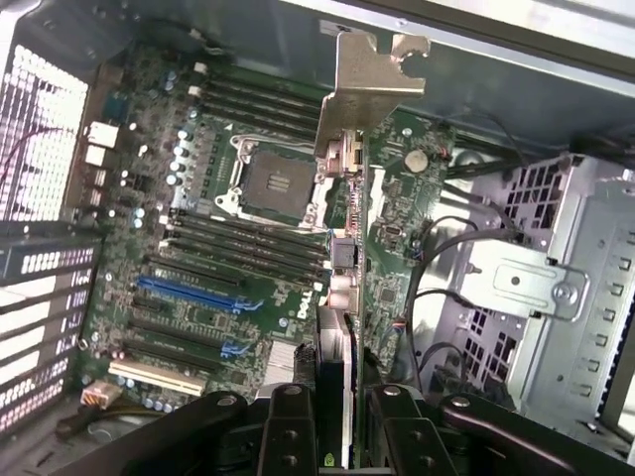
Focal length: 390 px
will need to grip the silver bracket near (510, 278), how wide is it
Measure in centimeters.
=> 4.7
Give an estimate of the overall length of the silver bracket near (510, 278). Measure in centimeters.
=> 8.8
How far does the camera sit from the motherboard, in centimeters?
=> 35.3
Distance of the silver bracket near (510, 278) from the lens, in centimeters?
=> 27.4
